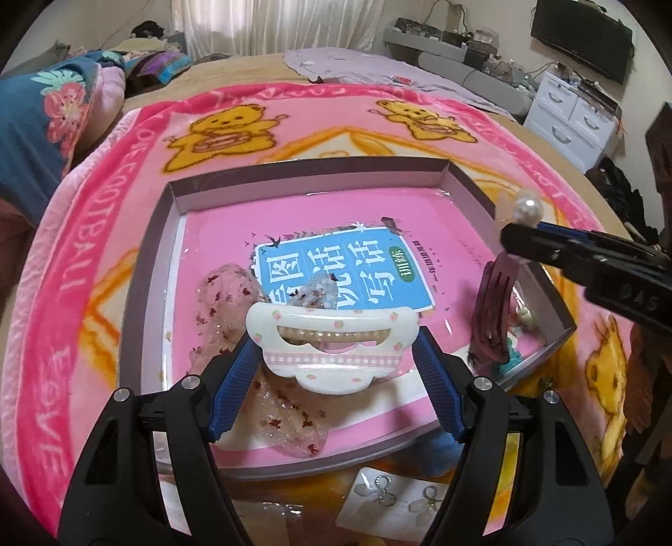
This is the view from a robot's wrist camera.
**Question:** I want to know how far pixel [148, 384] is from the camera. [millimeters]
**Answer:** 113 millimeters.

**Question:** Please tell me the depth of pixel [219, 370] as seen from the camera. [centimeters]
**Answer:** 8 centimeters.

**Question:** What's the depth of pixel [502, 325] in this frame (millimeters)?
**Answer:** 163 millimeters.

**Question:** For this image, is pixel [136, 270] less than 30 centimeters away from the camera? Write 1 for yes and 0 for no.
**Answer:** 1

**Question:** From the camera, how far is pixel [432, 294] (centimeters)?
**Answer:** 19 centimeters.

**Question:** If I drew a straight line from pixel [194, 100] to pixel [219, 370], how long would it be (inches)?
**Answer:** 21 inches.

